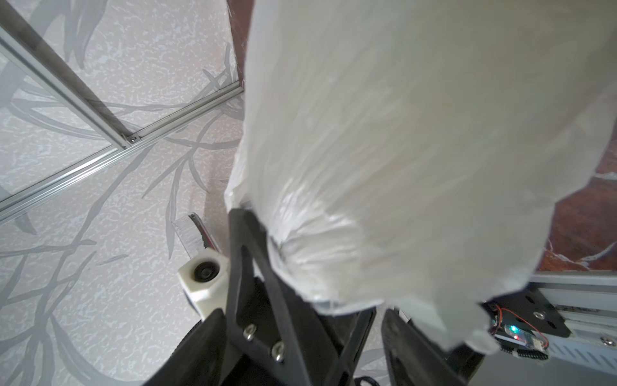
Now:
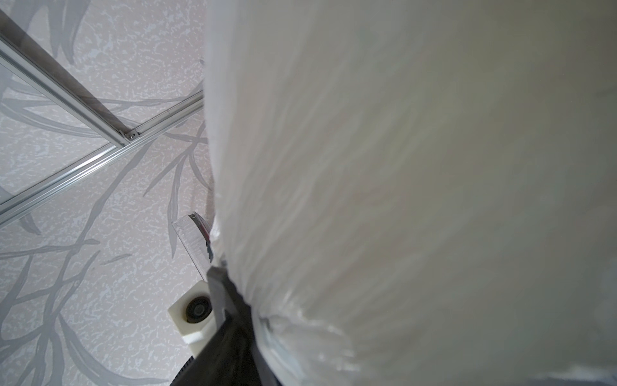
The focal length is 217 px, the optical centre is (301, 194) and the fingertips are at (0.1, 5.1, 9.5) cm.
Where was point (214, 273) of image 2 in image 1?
[236, 212]
